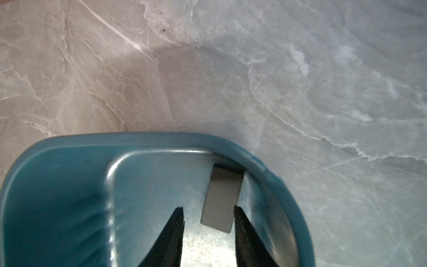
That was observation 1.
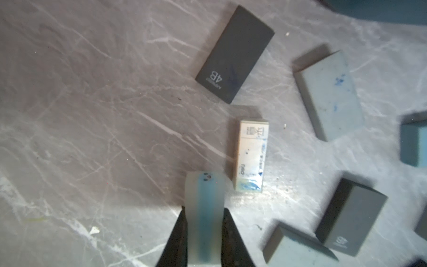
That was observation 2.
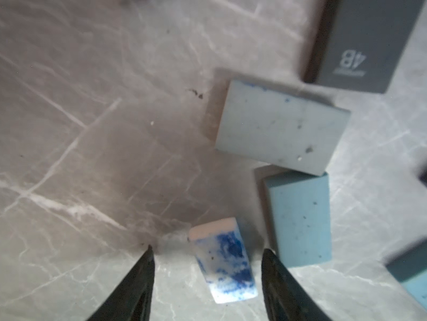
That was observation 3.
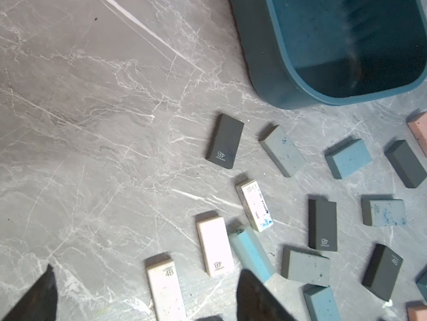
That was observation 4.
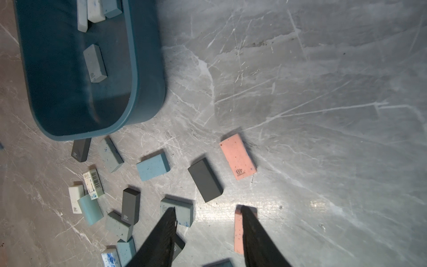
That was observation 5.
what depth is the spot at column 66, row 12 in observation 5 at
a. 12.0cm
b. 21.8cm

b

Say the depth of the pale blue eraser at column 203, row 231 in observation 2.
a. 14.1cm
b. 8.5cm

b

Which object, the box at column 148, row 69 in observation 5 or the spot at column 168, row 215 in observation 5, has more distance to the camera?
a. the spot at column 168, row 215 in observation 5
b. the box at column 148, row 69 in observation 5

b

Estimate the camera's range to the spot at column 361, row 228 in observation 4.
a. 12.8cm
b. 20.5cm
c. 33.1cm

c

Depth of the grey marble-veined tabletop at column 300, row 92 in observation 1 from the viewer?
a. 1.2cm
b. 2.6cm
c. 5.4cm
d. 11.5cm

d

